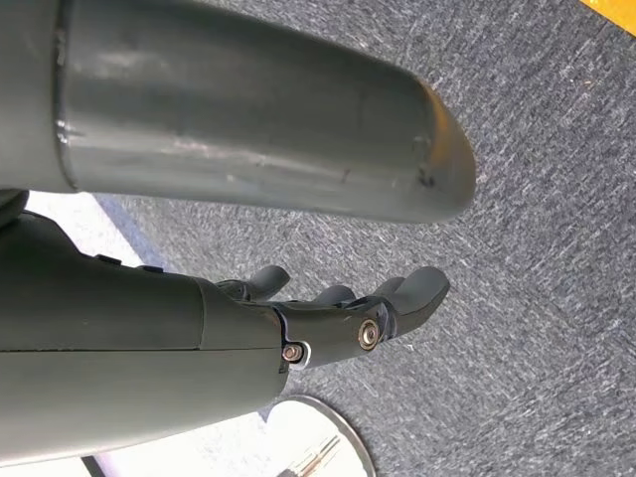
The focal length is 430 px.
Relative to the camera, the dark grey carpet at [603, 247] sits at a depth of 52.0 centimeters.
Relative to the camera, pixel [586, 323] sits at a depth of 55.4 centimeters.
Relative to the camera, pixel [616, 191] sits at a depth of 49.6 centimeters.
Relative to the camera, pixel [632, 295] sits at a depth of 51.4 centimeters.
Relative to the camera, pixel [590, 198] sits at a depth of 51.5 centimeters.
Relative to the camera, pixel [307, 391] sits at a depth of 94.8 centimeters.
